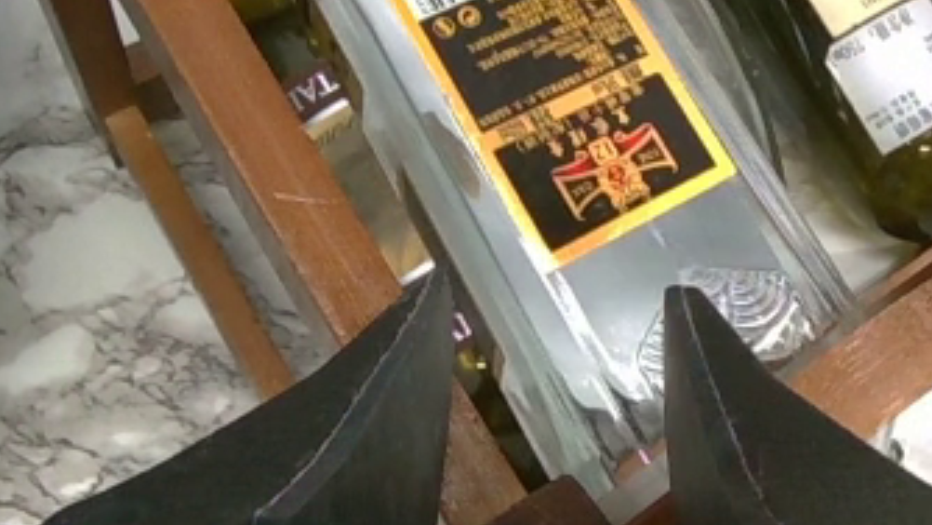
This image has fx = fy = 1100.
The left/right displacement of the wine bottle at <542, 76> relative to the tool tip is 0.5 cm left.
The fingertips would draw even with the wine bottle at <542, 76> after a forward move of 6.2 cm.
